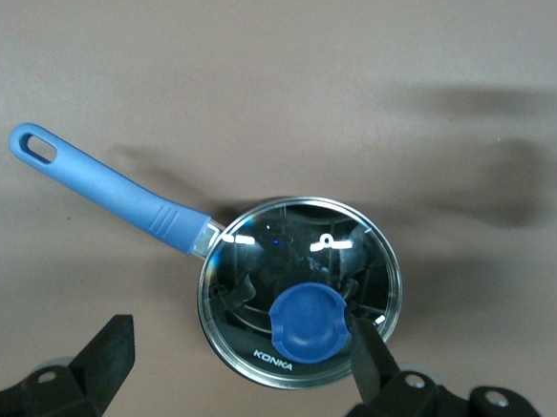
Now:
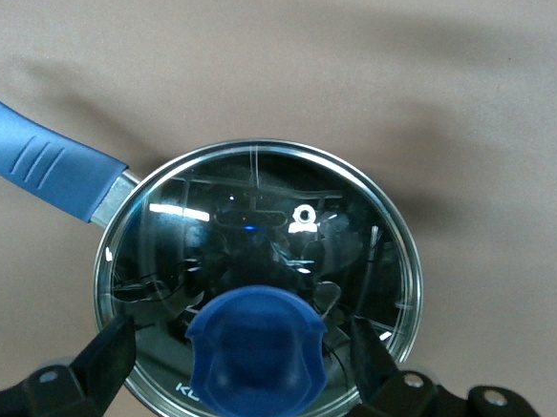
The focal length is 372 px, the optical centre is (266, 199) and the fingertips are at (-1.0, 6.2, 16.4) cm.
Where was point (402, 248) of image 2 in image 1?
[385, 258]
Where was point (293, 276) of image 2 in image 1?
[324, 277]
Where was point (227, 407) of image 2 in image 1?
[293, 353]
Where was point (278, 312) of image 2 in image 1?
[319, 297]
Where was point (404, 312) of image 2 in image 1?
[391, 299]
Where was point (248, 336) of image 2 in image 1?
[303, 312]
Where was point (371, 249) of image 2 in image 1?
[366, 259]
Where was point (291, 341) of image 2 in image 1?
[327, 314]
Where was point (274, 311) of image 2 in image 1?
[317, 297]
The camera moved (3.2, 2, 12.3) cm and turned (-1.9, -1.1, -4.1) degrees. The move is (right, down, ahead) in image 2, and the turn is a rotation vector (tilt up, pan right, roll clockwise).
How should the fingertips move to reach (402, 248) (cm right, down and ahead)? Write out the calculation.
Match in image 1: (385, 258)
Lens distortion: small, but the point shifts too little to triangulate reliably
Estimated depth: about 18.4 cm
Right of the camera = (x - centre x) * depth / focal length = (402 - 266) * 18.4 / 372 = 6.7 cm
Down from the camera = (y - centre y) * depth / focal length = (248 - 199) * 18.4 / 372 = 2.4 cm
From the fingertips = (right, down, depth) - fingertips = (6.7, 2.4, 18.4) - (-1.0, 6.2, 16.4) = (7.7, -3.8, 2.0) cm
Between the fingers? no
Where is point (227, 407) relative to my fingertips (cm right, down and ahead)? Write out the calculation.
Match in image 1: (293, 353)
Lens distortion: small
Without the rotation = (293, 353) rotated by (1.9, 1.1, 4.1) degrees = (289, 341)
Disparity in y = 341 - 407 = -66 px
Pixels from centre = 341 - 199 = 142 px
Depth = (focal length * move down - pixels from centre * move ahead) / disparity = (372 * 2 - 142 * 12.3) / (-66) = (744 - 1746.6) / (-66) = -1002.6 / (-66) = 15.2 cm
Right of the camera = (x - centre x) * depth / focal length = (227 - 266) * 15.2 / 372 = -1.6 cm
Down from the camera = (y - centre y) * depth / focal length = (407 - 199) * 15.2 / 372 = 8.5 cm
From the fingertips = (right, down, depth) - fingertips = (-1.6, 8.5, 15.2) - (-1.0, 6.2, 16.4) = (-0.6, 2.3, -1.2) cm
Between the fingers? no
